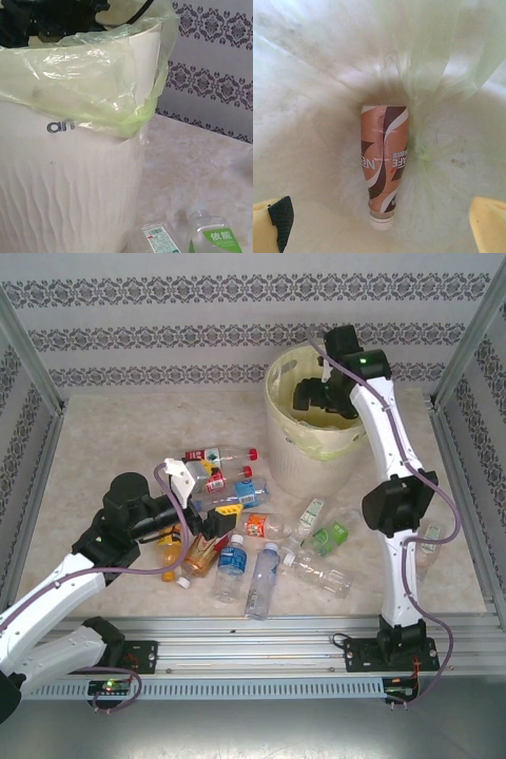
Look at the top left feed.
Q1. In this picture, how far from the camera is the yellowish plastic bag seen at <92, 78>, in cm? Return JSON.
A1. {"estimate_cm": 27.2}

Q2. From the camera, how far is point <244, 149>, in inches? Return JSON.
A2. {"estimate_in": 26.5}

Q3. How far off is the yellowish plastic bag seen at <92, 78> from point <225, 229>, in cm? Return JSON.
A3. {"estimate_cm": 26.9}

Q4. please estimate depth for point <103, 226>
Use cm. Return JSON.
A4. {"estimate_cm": 38.9}

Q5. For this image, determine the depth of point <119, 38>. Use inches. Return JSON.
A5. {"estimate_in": 10.7}

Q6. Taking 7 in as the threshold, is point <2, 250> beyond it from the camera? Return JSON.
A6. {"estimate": true}

